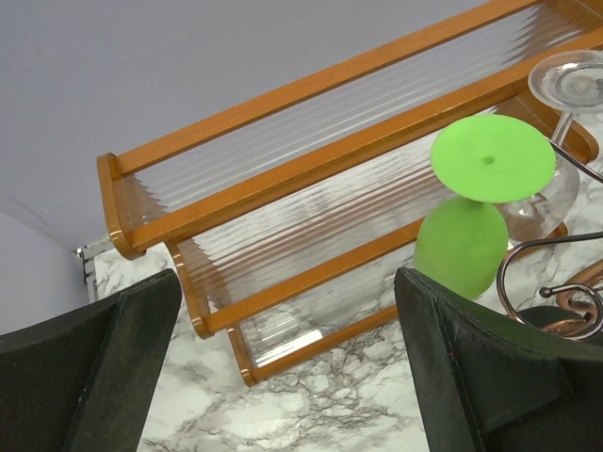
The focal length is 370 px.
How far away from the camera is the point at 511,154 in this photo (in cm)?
23.8

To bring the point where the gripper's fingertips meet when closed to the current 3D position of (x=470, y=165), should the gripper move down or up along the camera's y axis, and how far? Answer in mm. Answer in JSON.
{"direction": "up", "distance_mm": 61}

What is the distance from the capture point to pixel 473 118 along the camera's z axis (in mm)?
257

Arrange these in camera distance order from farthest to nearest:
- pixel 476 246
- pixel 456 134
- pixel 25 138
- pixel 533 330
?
1. pixel 25 138
2. pixel 476 246
3. pixel 456 134
4. pixel 533 330

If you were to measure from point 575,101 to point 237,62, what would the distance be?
1.317 ft

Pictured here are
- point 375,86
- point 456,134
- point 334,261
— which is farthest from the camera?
point 334,261

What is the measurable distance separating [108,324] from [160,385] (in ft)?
1.653

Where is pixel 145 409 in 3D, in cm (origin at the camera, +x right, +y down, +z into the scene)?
(-5.1, 5.7, 11.6)

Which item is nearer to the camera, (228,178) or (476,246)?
(476,246)

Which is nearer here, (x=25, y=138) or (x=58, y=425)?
(x=58, y=425)

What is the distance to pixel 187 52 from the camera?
1.531ft

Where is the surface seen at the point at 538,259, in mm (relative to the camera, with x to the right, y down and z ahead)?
(340, 41, 533)

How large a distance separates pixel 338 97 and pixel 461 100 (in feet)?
0.360

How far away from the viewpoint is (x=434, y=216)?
314 millimetres

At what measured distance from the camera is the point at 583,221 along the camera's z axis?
549 mm

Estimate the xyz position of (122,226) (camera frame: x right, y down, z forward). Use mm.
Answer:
(-142, -4, 286)

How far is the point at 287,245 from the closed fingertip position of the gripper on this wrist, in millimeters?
455

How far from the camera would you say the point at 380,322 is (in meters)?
0.506

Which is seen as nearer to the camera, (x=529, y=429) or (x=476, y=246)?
(x=529, y=429)

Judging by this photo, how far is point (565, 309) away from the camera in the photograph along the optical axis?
485 mm

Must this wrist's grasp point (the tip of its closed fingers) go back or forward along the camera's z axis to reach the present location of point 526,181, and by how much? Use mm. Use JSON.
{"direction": "forward", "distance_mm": 74}

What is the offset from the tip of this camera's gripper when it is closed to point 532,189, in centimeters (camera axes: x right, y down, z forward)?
(14.4, -4.3, 7.1)

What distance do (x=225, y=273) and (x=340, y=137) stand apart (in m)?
0.334

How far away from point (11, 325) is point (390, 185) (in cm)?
58.5

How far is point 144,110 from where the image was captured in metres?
0.509

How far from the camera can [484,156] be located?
24.2 centimetres

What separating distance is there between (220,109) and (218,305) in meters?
0.293
